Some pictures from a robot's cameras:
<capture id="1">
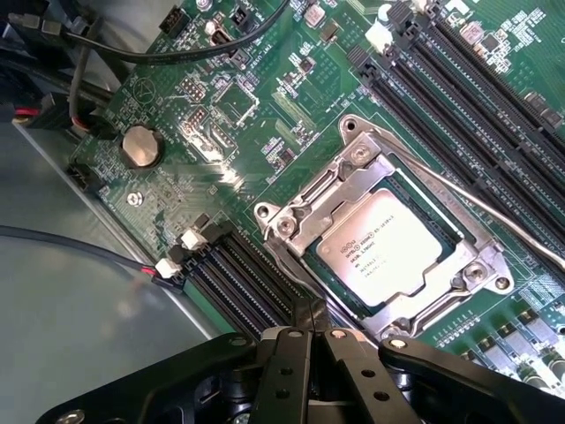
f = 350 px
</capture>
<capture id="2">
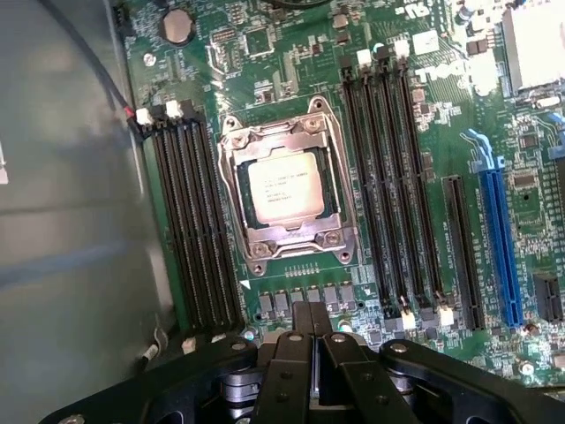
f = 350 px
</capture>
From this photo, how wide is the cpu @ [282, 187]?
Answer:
0.042m
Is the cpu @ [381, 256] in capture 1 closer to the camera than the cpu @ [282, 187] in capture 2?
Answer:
yep
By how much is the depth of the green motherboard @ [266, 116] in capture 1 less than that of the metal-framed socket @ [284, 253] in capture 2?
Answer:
0.055m
